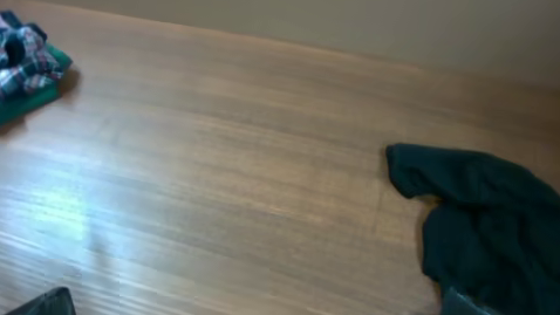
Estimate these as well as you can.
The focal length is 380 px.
The crumpled dark garment at (504,234) has a depth from the camera of 49.9 cm.
Between the crumpled dark garment at (504,234) and the spot at (27,207), the distance is 67.6 cm.
Looking through the camera, the spot at (113,285) is about 49.3 cm away.
